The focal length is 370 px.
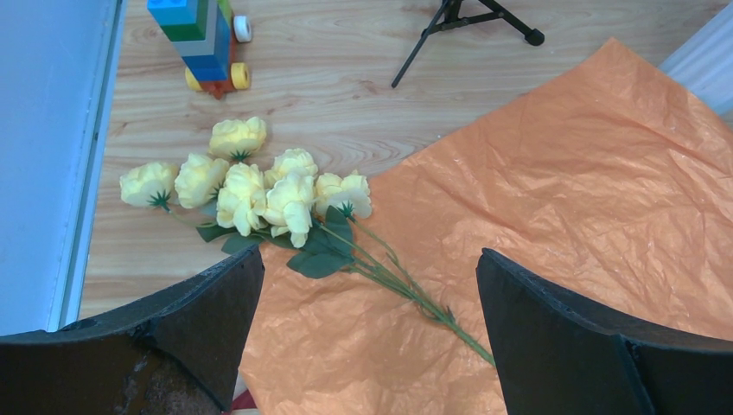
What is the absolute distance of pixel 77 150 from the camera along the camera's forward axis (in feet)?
1.425

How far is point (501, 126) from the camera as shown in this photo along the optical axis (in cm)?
41.0

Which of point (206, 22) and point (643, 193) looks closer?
point (206, 22)

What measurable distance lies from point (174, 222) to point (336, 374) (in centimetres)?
21.8

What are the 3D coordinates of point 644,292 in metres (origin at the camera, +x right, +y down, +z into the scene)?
(0.259, 0.078, 0.353)

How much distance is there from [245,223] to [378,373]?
0.583 feet

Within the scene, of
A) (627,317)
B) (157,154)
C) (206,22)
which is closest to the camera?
(627,317)

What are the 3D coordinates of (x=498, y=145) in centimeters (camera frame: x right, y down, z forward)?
(13.5, -7.1, 40.2)

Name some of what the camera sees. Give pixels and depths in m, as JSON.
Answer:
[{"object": "toy block car", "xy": [206, 42], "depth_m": 0.339}]

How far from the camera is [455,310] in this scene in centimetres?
35.1

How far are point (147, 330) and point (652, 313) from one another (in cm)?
42.1

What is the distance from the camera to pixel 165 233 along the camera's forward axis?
36.9cm

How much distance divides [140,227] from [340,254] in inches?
8.15

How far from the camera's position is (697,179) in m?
0.362

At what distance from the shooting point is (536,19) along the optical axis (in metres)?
0.457

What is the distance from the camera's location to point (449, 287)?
14.04 inches

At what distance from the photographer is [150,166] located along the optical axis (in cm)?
34.1

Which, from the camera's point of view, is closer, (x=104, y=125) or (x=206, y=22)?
(x=206, y=22)
